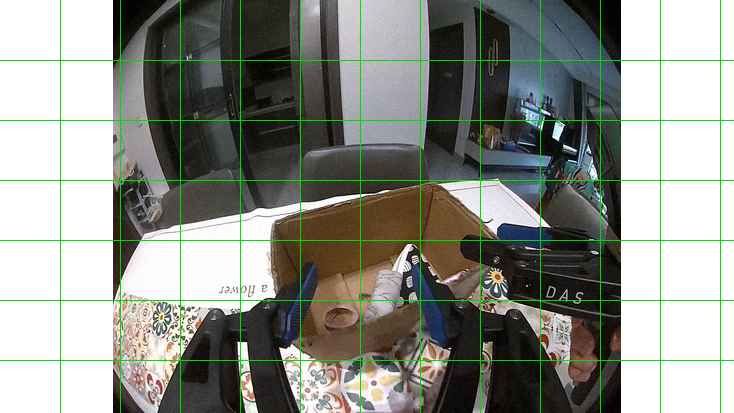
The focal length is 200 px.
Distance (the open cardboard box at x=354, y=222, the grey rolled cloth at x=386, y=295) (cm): 10
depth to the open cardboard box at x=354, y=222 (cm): 26
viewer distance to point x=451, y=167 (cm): 231
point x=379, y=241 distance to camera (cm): 30
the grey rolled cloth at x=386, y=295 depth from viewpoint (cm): 20
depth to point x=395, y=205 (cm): 27
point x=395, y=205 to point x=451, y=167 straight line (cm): 239
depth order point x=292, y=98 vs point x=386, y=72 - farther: point x=292, y=98
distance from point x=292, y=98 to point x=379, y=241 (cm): 328
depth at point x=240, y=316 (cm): 7
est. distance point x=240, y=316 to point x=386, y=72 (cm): 131
